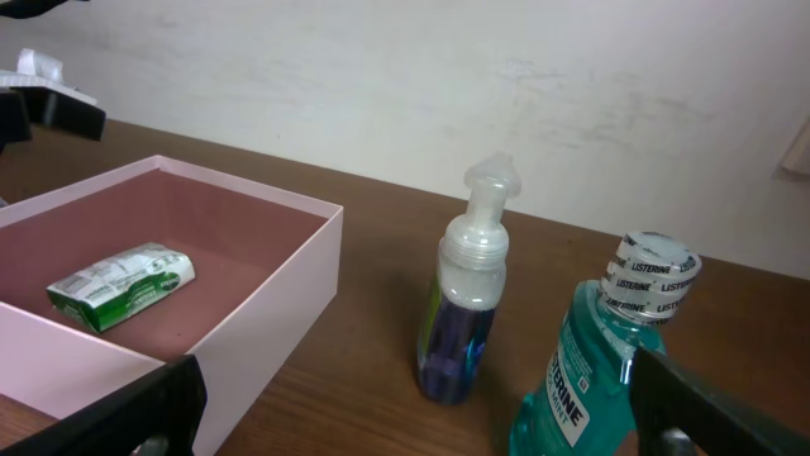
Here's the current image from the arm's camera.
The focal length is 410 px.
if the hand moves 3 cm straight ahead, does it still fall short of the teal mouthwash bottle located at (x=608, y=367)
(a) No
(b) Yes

(b) Yes

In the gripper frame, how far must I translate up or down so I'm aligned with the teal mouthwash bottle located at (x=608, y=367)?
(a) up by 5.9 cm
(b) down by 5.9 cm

(b) down by 5.9 cm

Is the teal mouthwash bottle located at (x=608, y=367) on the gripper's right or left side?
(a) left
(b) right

(b) right

